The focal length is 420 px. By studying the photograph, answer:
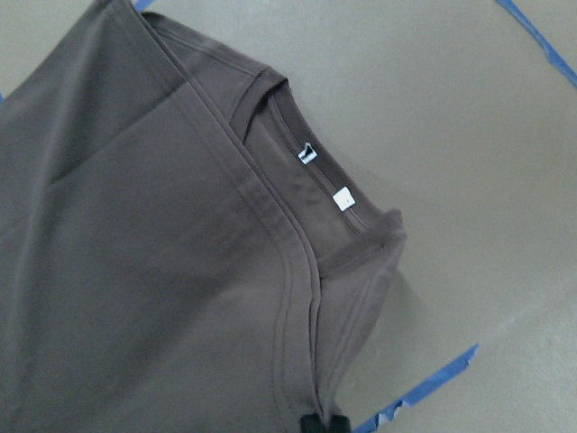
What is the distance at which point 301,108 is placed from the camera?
346 mm

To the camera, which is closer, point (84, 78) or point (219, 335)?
point (219, 335)

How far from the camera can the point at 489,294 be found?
0.316 m

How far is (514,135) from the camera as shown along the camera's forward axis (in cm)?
32.4

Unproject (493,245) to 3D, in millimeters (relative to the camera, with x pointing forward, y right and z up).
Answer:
(319, 156, -23)

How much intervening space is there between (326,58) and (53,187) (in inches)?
10.16

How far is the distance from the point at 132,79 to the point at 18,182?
0.452 ft

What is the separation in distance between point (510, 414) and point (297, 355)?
16.9 cm

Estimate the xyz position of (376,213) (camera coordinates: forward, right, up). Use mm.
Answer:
(323, 67, 1)

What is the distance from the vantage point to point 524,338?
311 millimetres

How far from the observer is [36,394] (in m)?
0.345

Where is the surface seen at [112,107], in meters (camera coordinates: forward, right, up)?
(0.364, -0.155, 0.094)

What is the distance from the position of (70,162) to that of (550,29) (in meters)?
0.408

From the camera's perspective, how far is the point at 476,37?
331 mm

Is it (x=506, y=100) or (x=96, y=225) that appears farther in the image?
(x=96, y=225)

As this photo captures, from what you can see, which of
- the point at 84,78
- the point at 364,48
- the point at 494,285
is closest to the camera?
the point at 494,285

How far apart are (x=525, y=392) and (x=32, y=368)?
39.0 cm

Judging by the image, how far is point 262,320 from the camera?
12.37 inches

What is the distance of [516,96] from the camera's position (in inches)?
12.82

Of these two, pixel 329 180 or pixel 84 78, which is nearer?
pixel 329 180

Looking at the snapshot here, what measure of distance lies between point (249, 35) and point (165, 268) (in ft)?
0.682

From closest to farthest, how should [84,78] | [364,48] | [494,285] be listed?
[494,285] < [364,48] < [84,78]

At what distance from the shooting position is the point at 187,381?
322 millimetres
